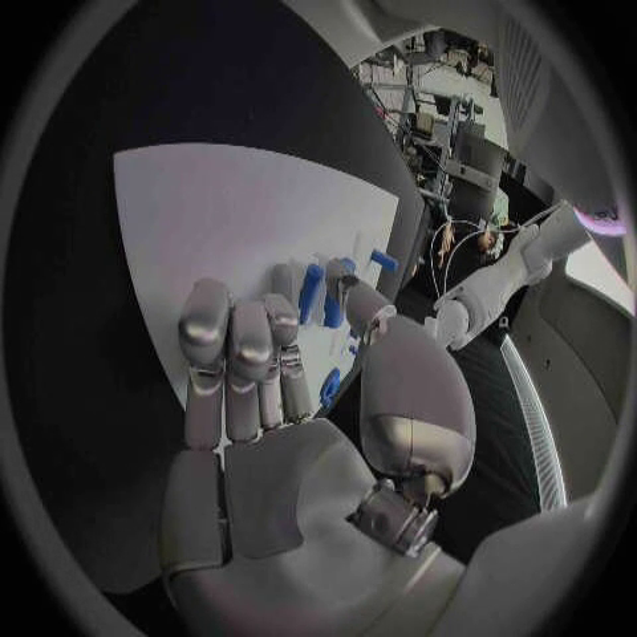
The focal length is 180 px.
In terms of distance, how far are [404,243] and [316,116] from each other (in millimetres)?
476

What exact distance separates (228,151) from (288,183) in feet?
0.164

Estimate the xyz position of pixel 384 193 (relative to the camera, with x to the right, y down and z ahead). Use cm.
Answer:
(11.5, -16.4, 25.5)

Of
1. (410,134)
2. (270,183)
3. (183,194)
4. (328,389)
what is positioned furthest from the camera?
(410,134)

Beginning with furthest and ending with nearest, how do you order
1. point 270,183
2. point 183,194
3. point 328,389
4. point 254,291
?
1. point 328,389
2. point 254,291
3. point 270,183
4. point 183,194

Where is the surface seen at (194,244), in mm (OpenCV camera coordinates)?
(-67, -33, 85)

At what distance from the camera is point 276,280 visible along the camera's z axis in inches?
5.82

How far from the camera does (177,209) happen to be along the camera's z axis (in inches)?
2.75

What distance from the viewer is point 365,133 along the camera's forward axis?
16.2 centimetres

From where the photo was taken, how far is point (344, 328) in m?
0.317

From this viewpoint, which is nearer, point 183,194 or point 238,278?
point 183,194

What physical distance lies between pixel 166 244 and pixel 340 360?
1.182 ft

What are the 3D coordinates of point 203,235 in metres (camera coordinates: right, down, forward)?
(-0.063, -0.037, 0.087)

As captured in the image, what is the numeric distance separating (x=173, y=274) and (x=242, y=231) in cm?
4.8

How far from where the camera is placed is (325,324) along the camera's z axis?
0.204 metres

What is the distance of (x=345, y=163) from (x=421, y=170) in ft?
5.269

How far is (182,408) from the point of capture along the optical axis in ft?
0.378

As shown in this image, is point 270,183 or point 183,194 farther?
point 270,183

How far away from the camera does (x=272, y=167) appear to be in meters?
0.103

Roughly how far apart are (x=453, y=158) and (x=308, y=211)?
1.425m

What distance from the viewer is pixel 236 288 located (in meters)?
0.120

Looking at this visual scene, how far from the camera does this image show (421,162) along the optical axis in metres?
1.080

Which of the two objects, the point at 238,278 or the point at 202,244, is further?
the point at 238,278
